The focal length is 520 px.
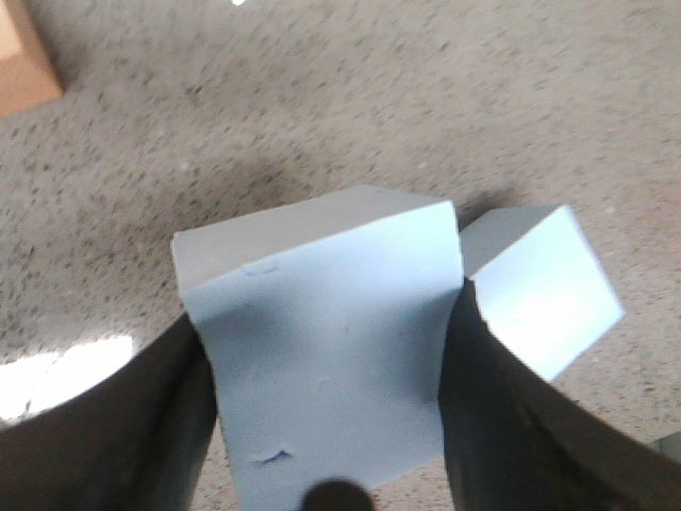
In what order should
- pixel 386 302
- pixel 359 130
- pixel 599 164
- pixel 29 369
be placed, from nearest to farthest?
pixel 386 302, pixel 29 369, pixel 359 130, pixel 599 164

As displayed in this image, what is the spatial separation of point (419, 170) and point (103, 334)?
0.170m

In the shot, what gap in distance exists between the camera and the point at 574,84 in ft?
0.981

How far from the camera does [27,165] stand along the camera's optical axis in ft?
0.731

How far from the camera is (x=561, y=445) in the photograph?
70mm

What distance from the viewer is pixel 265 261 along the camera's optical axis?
0.102 metres

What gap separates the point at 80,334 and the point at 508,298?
0.184 metres

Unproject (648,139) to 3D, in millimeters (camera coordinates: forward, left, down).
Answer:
(313, -183, -55)

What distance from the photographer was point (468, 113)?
0.281 m

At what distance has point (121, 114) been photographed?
0.233 meters

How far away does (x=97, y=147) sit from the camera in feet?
0.756

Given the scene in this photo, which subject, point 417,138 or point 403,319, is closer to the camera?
point 403,319

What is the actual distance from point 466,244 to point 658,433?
184mm

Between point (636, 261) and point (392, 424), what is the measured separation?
0.251m

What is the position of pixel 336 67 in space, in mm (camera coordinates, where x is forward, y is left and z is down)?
(260, 2, -82)

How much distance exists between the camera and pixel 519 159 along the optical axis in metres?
0.290

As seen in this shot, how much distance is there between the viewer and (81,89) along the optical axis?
0.749 feet

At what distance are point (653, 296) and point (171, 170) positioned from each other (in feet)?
0.929

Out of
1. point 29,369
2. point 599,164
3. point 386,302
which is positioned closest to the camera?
point 386,302

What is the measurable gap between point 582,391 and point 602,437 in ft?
0.849

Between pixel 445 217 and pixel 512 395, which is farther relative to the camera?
pixel 445 217

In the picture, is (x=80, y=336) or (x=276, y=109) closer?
(x=80, y=336)

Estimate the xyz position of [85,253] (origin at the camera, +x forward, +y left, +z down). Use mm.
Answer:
(229, 112, 10)
